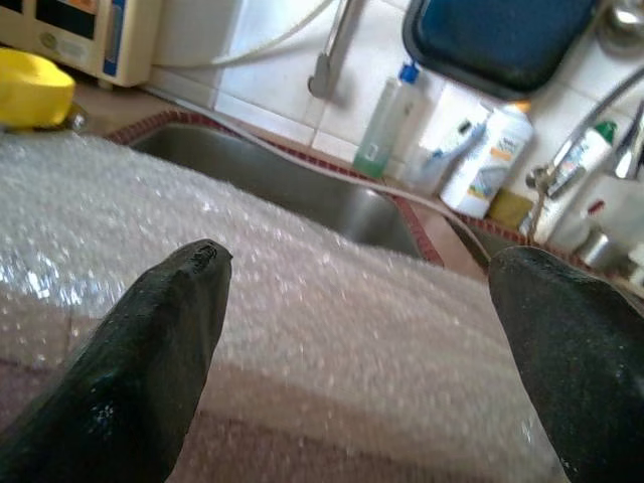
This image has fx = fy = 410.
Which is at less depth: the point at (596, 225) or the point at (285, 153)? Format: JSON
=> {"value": "point at (285, 153)"}
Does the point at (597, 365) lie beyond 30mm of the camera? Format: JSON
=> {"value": true}
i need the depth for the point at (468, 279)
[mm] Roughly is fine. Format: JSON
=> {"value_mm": 437}
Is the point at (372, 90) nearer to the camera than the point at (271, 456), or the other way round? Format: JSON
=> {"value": "point at (271, 456)"}
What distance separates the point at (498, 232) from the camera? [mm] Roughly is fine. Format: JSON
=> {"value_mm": 788}
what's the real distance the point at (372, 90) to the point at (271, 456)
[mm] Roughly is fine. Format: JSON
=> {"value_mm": 648}
